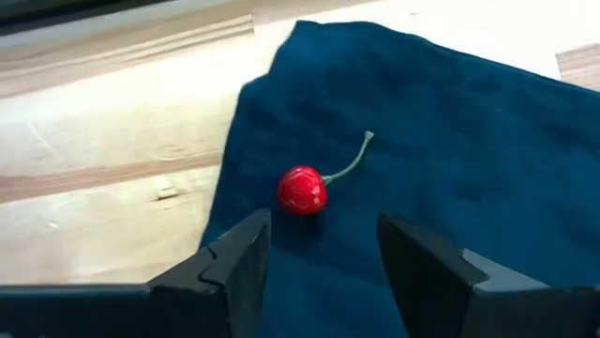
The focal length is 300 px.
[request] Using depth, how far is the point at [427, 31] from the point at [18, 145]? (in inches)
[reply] 8.7
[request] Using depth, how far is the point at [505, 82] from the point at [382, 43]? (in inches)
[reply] 2.4
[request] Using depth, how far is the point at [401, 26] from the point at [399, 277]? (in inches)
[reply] 4.8
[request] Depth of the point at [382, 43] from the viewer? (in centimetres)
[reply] 13.9
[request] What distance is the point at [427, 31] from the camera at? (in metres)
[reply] 0.150
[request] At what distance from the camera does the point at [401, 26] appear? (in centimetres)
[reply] 15.1
